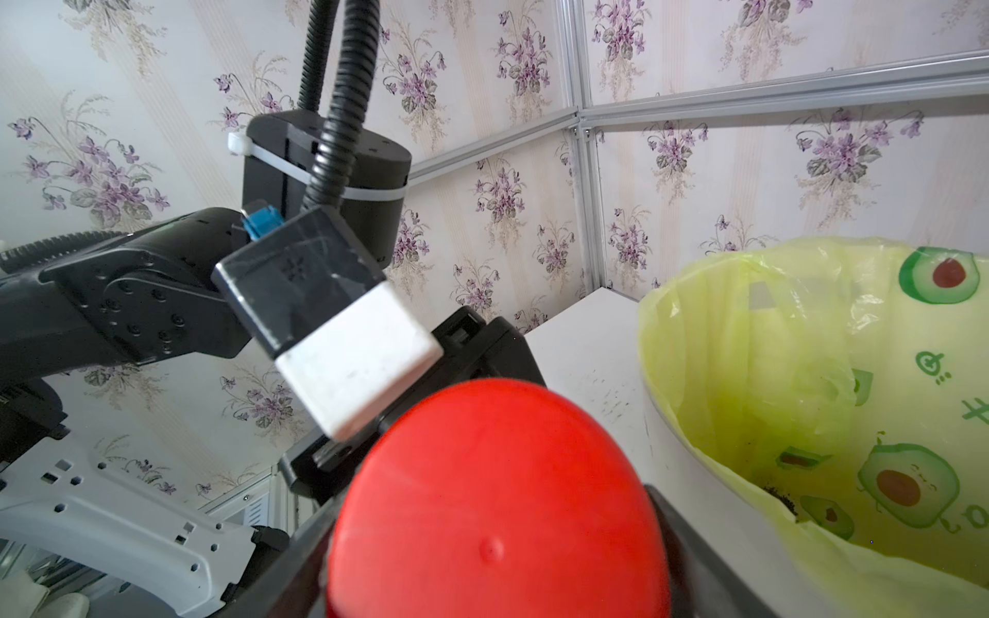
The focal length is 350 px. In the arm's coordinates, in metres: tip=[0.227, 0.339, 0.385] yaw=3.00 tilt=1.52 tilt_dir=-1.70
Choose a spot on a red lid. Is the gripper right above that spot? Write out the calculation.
Red lid: at (499, 518)
Spot straight below the gripper: (500, 504)
Offset right in the image ≈ 0.006 m
Offset up in the image ≈ -0.020 m
Image right, in the arm's axes = (cos(yaw), sin(yaw)) = (cos(3.00), sin(3.00)) = (-0.990, 0.141)
Image up, in the arm's axes = (-sin(yaw), cos(yaw)) = (-0.141, -0.990)
Move = offset right * image right + offset up * image up = 0.006 * (-0.990, 0.141) + (-0.020) * (-0.141, -0.990) = (-0.003, 0.021) m
New position = tip + move = (0.227, 0.339) + (-0.003, 0.021) = (0.224, 0.360) m
Distance to move = sqrt((-0.003)^2 + 0.021^2) = 0.021 m
Lined up (within 0.02 m)? 0.021 >= 0.02, so no
